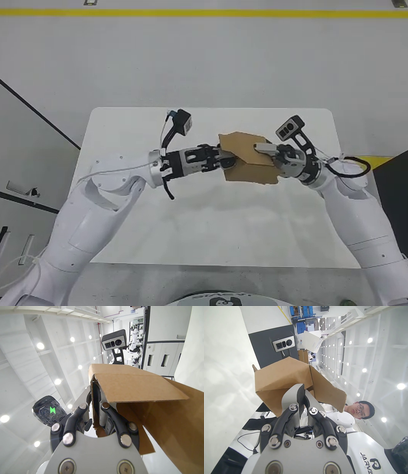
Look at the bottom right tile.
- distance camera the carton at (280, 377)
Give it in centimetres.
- 12.5 cm
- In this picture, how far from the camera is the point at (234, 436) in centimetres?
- 31.7 cm
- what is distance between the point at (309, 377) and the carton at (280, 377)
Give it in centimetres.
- 5.4 cm
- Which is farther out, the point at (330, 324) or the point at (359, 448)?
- the point at (330, 324)
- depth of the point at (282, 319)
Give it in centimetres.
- 320.1 cm
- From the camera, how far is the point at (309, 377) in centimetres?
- 14.5 cm
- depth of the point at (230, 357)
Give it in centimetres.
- 33.5 cm
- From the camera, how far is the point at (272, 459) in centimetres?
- 4.7 cm
